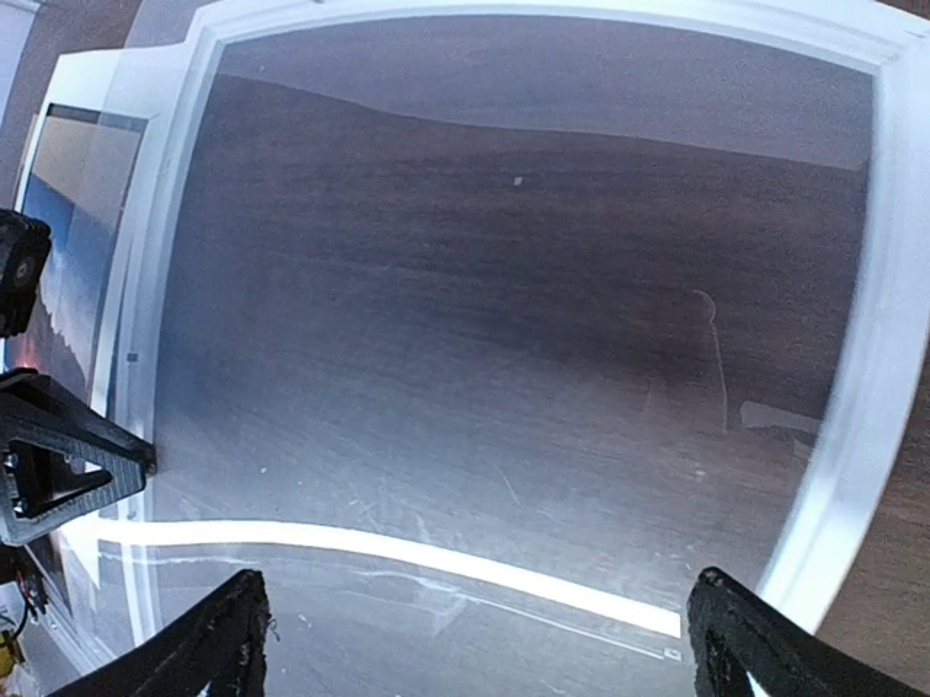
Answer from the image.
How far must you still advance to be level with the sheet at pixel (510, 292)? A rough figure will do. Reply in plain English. Along where the gripper points, the separation between its tips and the sheet at pixel (510, 292) is 9cm.
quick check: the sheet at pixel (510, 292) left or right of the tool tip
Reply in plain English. The sheet at pixel (510, 292) lies to the gripper's right.
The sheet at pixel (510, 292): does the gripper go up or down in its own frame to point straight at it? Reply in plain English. To aim directly at the sheet at pixel (510, 292), the end effector must shift, in its own frame, up.
